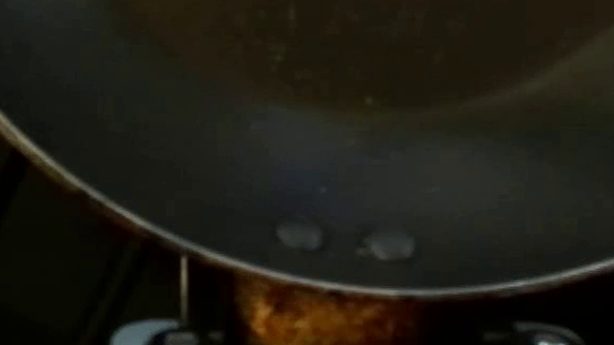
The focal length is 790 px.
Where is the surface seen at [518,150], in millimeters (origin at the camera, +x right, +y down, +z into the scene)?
(41, -4, 166)

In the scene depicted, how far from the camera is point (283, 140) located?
163 mm

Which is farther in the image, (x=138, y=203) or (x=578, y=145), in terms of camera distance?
(x=578, y=145)

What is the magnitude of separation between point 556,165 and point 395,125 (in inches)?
1.24

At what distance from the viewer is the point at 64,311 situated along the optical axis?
220 millimetres

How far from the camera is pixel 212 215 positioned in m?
0.14

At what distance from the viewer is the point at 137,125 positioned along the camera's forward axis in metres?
0.15

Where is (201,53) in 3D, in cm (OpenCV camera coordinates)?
(-2.2, -2.5, 16.5)

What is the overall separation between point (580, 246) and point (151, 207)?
75 millimetres

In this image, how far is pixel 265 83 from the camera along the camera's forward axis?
16.8 centimetres

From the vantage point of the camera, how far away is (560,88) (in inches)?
6.82

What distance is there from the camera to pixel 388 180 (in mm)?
161

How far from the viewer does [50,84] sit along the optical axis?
139 millimetres

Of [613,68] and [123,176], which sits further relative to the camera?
[613,68]

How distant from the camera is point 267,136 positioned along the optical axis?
162 mm

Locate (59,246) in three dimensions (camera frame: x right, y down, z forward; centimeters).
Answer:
(-7.1, 2.1, 21.7)

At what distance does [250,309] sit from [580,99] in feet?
0.26

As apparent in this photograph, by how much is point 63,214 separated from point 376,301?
0.11 m

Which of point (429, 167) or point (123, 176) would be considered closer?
point (123, 176)

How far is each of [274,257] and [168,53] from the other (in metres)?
0.05

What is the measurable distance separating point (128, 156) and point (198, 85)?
0.03 meters
